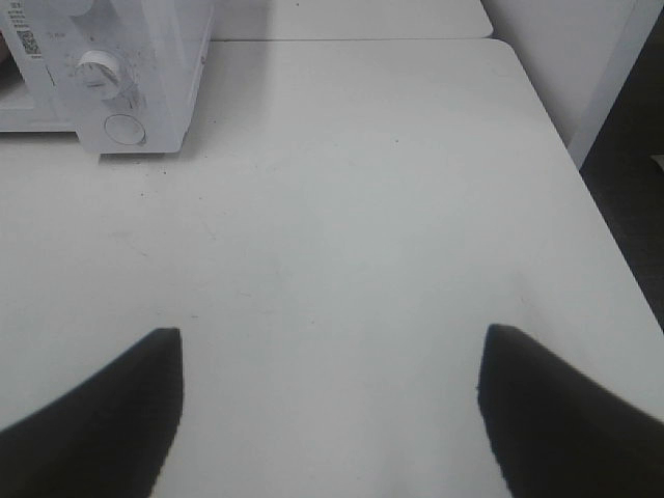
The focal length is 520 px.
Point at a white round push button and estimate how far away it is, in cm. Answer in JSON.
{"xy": [126, 127], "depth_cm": 49.0}
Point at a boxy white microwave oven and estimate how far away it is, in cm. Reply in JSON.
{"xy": [136, 62], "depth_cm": 44.1}
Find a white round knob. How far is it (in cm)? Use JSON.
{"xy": [99, 71], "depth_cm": 42.7}
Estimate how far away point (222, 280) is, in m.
0.435
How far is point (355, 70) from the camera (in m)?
0.651
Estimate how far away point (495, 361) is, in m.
0.112
